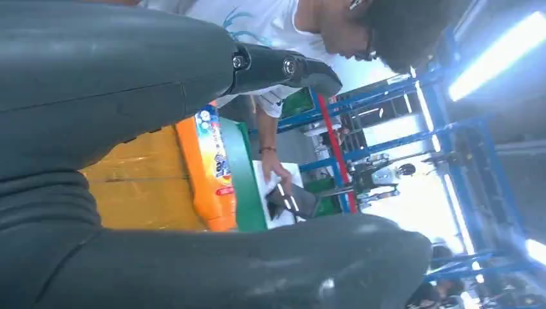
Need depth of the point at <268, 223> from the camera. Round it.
79 cm
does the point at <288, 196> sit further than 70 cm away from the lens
yes
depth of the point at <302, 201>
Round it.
93 cm
